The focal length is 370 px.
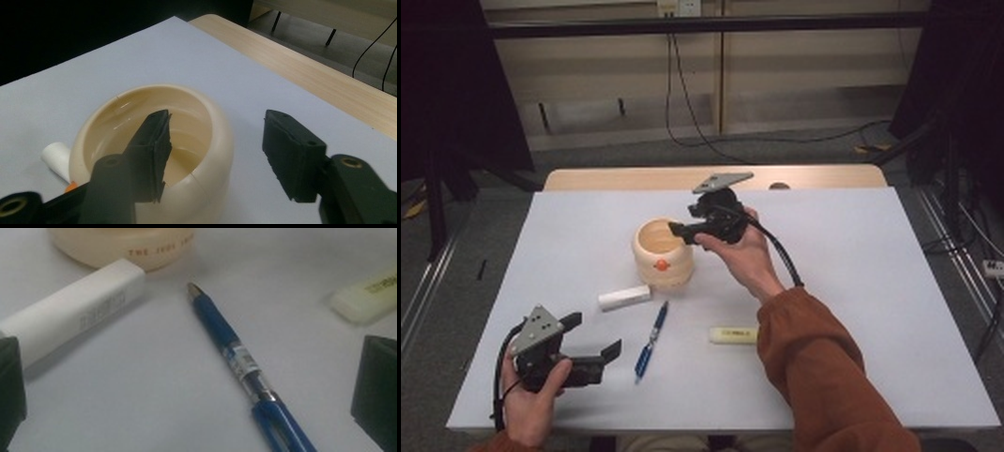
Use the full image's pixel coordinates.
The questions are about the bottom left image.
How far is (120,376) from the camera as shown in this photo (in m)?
0.179

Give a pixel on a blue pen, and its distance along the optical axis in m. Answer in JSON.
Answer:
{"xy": [260, 397], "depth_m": 0.178}

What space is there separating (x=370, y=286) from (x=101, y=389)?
18.6 centimetres

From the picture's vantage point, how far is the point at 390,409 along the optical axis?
0.278 ft

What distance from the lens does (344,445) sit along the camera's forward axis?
0.590 ft

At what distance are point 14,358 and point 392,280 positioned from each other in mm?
258

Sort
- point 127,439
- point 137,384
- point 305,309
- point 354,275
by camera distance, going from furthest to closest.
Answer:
point 354,275 > point 305,309 > point 137,384 > point 127,439

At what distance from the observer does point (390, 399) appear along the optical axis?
84 mm

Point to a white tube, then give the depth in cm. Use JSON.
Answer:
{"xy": [72, 310], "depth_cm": 17.6}

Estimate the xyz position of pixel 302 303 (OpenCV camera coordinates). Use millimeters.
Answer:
(67, -24, 252)

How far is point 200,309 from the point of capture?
21.5cm

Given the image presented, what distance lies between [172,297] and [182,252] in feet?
0.136

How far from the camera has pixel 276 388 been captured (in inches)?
7.70

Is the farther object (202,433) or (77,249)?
(77,249)

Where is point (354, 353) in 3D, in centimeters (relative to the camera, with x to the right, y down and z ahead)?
(9.0, 0.8, 22.8)

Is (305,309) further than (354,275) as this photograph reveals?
No

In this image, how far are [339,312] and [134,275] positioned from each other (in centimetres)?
13.6

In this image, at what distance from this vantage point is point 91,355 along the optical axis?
0.602 feet

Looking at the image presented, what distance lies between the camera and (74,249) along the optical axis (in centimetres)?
22.3
